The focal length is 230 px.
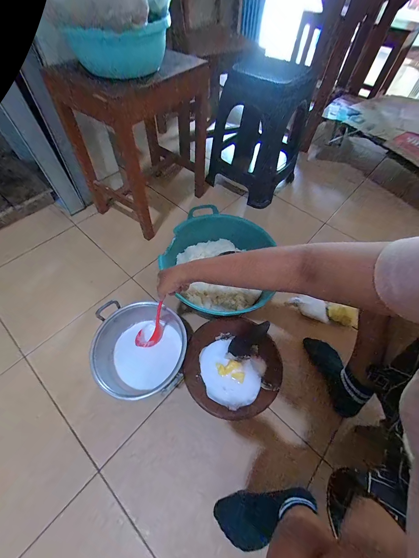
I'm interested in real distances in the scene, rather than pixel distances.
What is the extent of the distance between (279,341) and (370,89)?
2119 mm

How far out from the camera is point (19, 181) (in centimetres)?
94.6

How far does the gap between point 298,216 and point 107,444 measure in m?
1.101

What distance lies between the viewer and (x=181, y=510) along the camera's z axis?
0.519m

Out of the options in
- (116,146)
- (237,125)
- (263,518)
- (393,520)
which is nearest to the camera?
(393,520)

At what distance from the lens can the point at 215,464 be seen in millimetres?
571

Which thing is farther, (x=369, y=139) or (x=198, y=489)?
(x=369, y=139)

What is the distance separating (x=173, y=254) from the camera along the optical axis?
0.782 m

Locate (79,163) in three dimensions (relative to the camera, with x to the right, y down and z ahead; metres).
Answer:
(-0.498, -0.442, 0.865)

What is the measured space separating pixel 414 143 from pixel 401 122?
212 millimetres

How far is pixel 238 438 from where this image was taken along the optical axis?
23.56 inches

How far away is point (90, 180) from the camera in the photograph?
917 mm

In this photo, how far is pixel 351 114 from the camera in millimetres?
1173

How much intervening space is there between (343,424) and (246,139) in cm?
134.6

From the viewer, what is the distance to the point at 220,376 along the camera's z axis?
62.9 cm

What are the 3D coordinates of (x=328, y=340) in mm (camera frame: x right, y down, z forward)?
(380, 198, 723)

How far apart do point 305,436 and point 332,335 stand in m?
0.299

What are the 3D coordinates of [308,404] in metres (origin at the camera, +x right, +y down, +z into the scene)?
(0.275, 0.350, 0.632)

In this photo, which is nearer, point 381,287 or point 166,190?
point 381,287

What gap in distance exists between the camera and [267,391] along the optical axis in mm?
601

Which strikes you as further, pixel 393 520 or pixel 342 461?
pixel 342 461

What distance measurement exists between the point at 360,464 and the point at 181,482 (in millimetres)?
429

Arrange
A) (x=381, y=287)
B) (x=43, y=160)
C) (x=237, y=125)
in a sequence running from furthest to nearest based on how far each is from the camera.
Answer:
(x=237, y=125) → (x=43, y=160) → (x=381, y=287)
